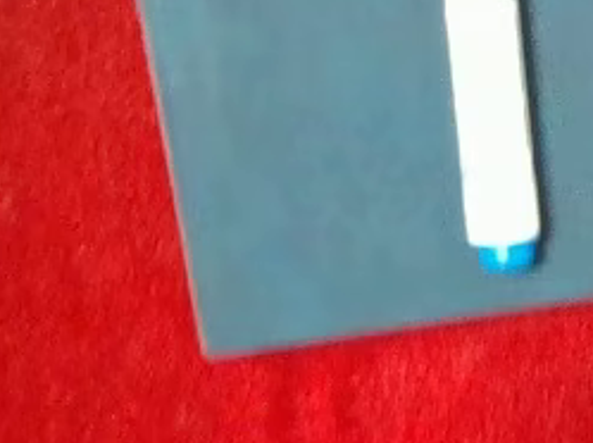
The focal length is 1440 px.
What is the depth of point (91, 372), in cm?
34.7
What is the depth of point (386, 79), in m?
0.324
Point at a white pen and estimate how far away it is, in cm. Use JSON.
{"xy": [501, 229], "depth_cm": 32.2}
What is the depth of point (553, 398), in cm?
36.3
